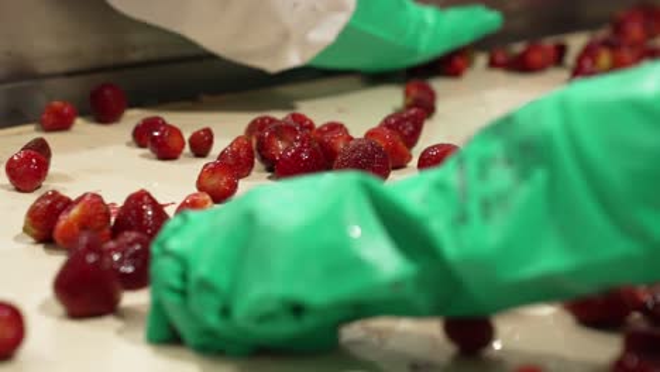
open gripper how much for the wet strawberry at (88, 283)?
Answer: Something like 1.1 inches.
I want to know how far the wet strawberry at (88, 283) is from the camera.
Answer: Roughly 26.9 inches.
